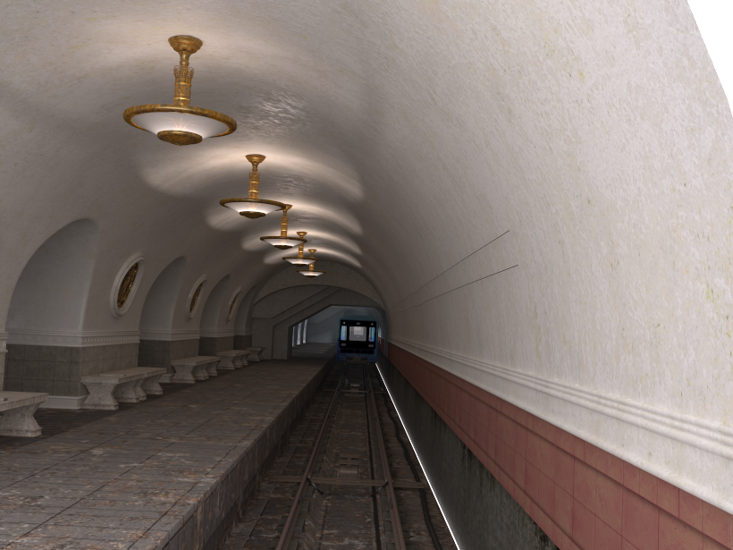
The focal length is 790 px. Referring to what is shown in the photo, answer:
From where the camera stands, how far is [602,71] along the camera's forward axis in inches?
118

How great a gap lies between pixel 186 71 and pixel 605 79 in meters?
4.93

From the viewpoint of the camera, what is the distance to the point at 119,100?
846 cm

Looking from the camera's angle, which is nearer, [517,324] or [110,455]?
[517,324]

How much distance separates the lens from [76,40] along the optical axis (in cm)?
681

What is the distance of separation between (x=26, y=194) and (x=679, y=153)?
8093 millimetres

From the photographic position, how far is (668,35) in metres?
2.43

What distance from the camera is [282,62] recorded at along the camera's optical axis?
729 centimetres

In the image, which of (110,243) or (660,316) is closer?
(660,316)

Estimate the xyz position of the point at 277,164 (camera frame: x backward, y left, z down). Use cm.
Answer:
(-1251, 141, -175)

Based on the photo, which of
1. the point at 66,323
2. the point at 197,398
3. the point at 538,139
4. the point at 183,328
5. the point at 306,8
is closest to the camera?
the point at 538,139

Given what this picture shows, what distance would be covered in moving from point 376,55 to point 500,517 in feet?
13.1

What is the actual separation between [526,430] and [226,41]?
14.0 feet

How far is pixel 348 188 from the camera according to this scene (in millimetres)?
12492

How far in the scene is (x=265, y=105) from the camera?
905cm

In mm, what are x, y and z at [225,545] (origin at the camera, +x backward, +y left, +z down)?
(-8830, 1578, 3034)

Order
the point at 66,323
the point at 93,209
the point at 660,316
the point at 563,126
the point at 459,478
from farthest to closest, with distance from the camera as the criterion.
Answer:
the point at 66,323 → the point at 93,209 → the point at 459,478 → the point at 563,126 → the point at 660,316

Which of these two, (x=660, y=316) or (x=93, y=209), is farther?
(x=93, y=209)

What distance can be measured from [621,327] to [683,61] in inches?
55.3

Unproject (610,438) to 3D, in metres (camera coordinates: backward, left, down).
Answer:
(-3.63, -1.11, 0.74)

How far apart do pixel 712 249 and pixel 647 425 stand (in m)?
0.90

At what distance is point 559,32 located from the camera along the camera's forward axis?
319 centimetres

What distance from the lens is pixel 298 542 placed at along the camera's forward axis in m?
8.84
